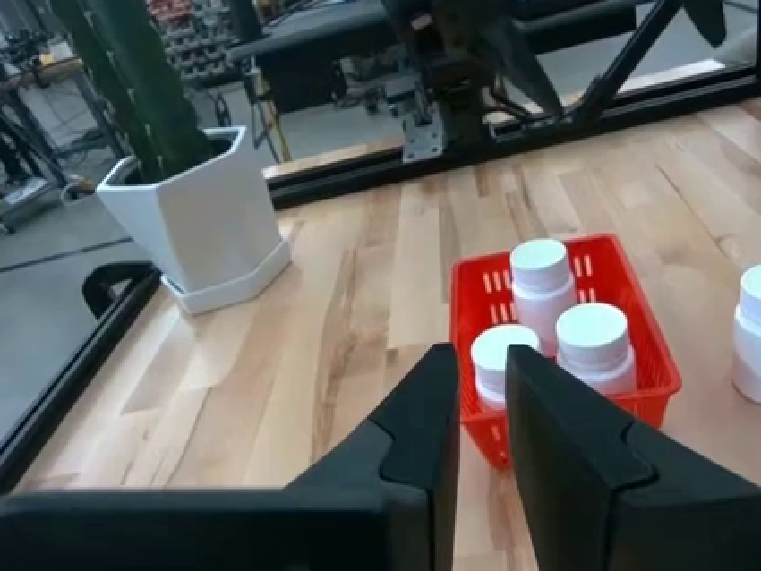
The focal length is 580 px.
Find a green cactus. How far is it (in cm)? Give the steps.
Position in the image: (111, 63)
Edges: (87, 66), (156, 32)
Size in the image = sqrt((156 - 87)**2 + (66 - 32)**2) = 77 px
Real size ~ 6.3 cm
Distance = focal length * real size / size in the image = 580 * 6.3 / 77 = 47.5 cm
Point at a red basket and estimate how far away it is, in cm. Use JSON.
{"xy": [606, 281], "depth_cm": 39.0}
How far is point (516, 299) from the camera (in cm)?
37.4
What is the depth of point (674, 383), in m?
0.27
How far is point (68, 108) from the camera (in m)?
3.62
